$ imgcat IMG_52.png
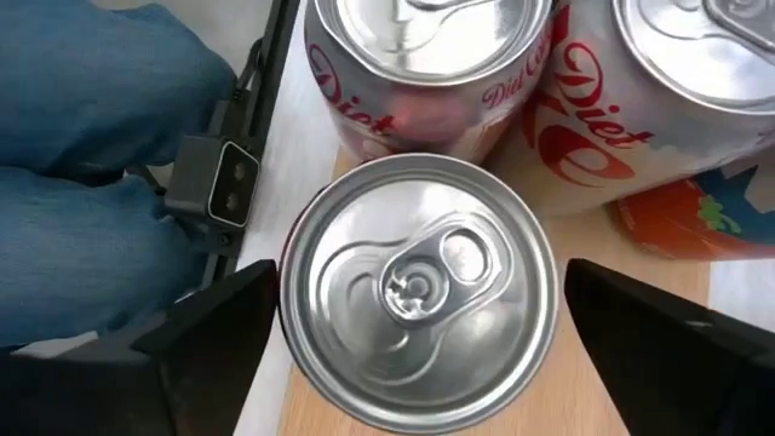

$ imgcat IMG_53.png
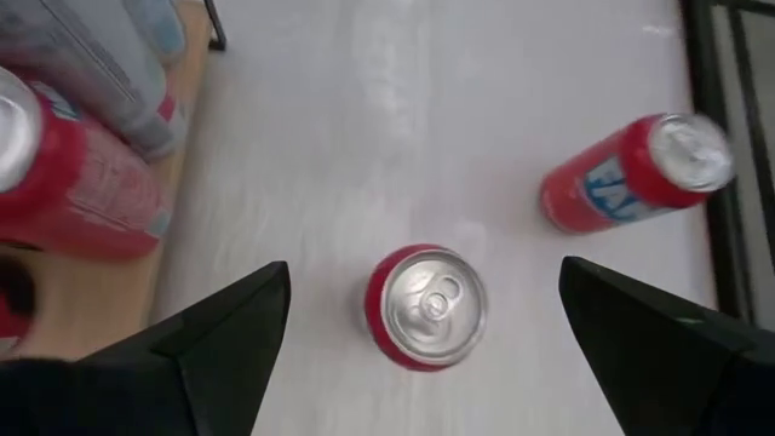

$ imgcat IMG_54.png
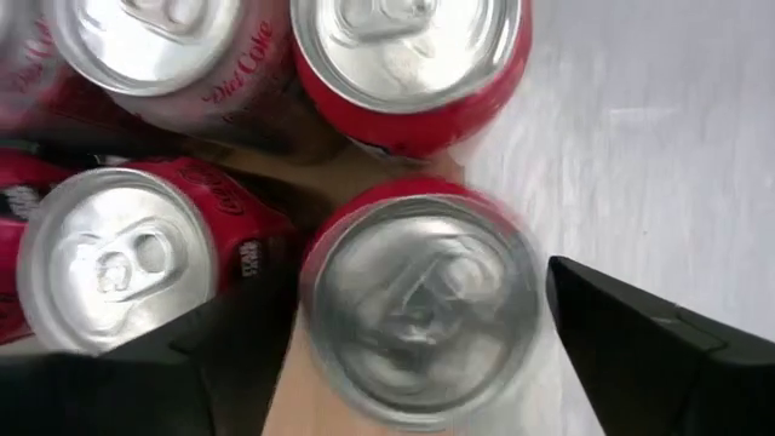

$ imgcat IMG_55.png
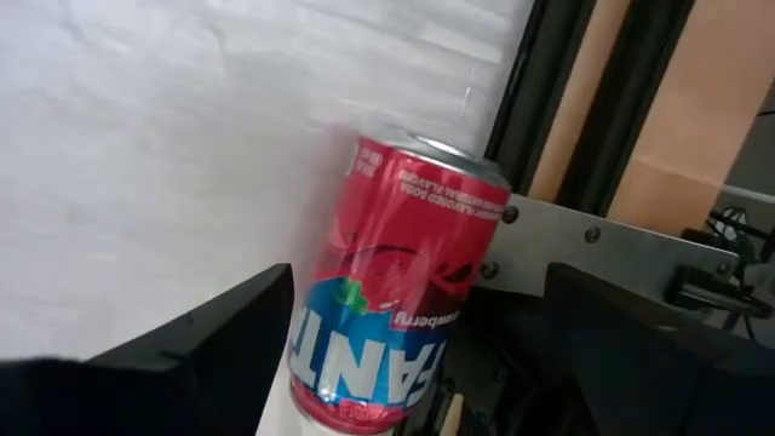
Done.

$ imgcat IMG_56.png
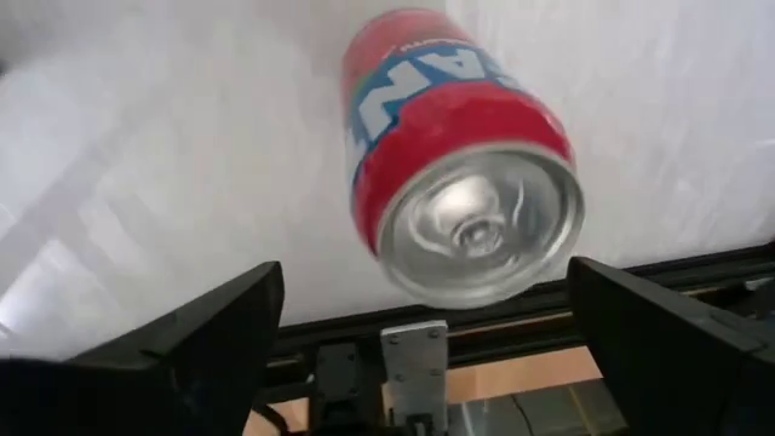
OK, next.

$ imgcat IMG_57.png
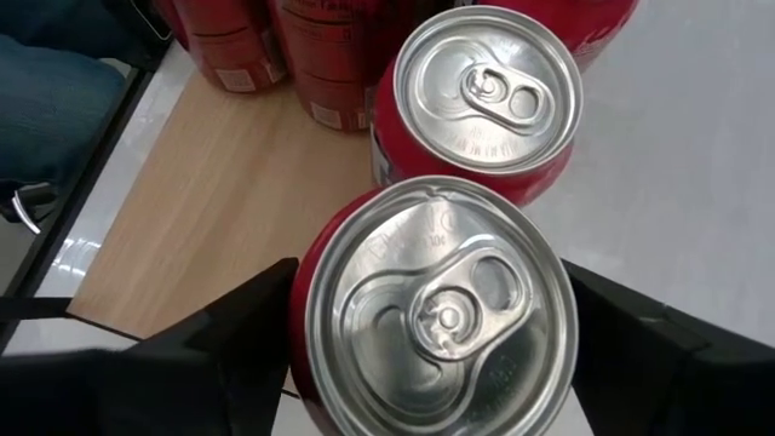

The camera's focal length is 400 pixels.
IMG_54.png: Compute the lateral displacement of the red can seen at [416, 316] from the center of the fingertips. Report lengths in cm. 0.3 centimetres to the left.
